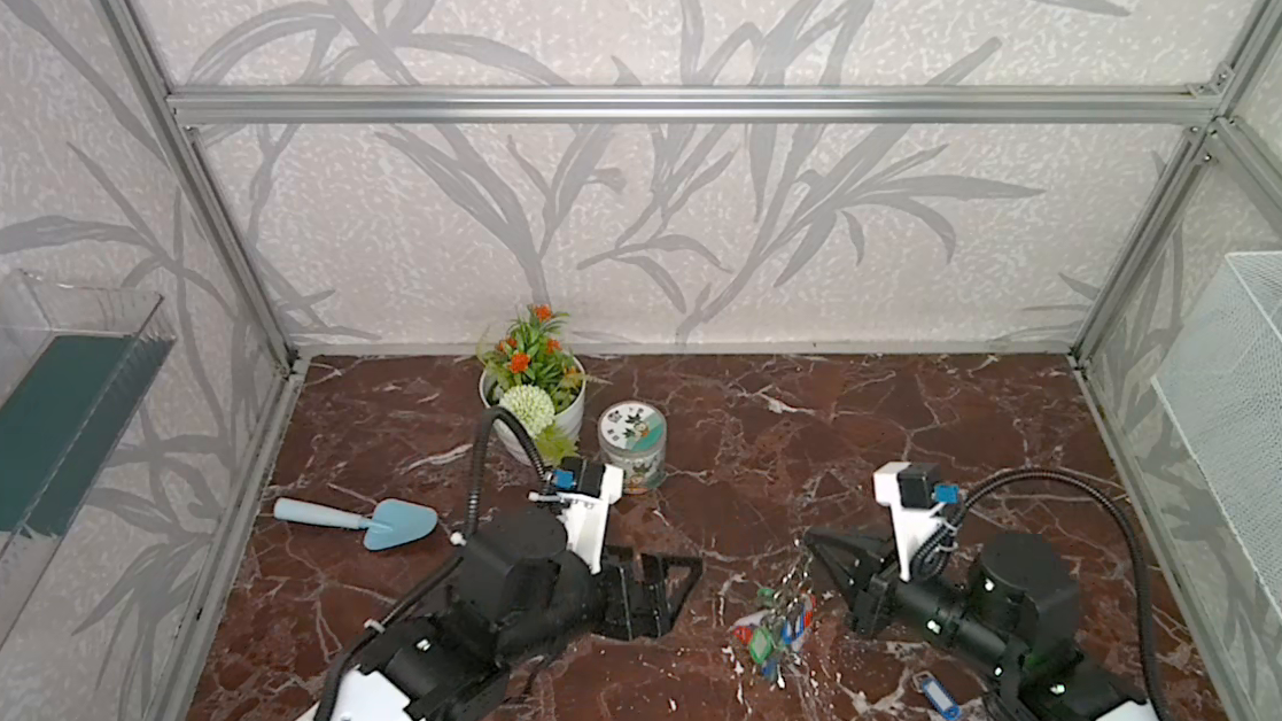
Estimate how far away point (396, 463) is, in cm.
111.9
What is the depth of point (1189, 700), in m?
0.910
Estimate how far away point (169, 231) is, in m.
1.015
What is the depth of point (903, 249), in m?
1.171
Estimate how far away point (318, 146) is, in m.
1.033
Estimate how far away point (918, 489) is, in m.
0.666
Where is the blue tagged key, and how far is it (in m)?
(931, 689), 0.911 m
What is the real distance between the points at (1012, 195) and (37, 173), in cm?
109.7
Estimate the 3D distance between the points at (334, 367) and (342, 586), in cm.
37.1
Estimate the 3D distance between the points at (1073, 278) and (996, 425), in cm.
24.4
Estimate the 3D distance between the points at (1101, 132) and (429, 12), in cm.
80.0
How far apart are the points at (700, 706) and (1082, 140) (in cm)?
82.0
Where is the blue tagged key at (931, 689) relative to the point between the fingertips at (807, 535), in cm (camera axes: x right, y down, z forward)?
15.8, 18.3, 13.2
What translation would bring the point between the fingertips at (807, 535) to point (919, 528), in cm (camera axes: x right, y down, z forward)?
7.4, -1.8, -9.4
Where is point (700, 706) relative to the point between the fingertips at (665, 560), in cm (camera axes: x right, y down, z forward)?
4.1, 17.7, 13.3
